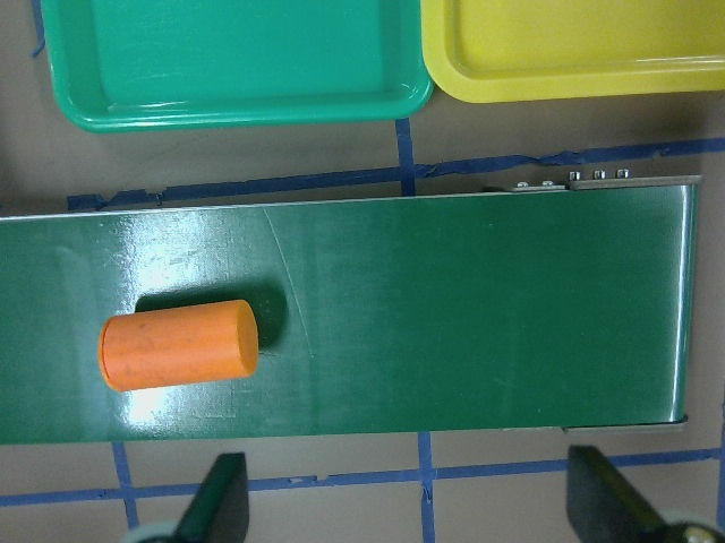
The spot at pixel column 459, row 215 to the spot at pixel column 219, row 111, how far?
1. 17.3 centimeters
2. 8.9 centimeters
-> 1. 17.3 centimeters
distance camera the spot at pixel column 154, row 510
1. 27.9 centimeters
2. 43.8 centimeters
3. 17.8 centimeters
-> 2. 43.8 centimeters
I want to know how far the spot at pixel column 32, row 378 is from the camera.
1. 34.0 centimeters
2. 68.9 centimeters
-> 1. 34.0 centimeters
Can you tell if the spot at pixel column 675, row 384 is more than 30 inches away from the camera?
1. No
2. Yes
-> 1. No
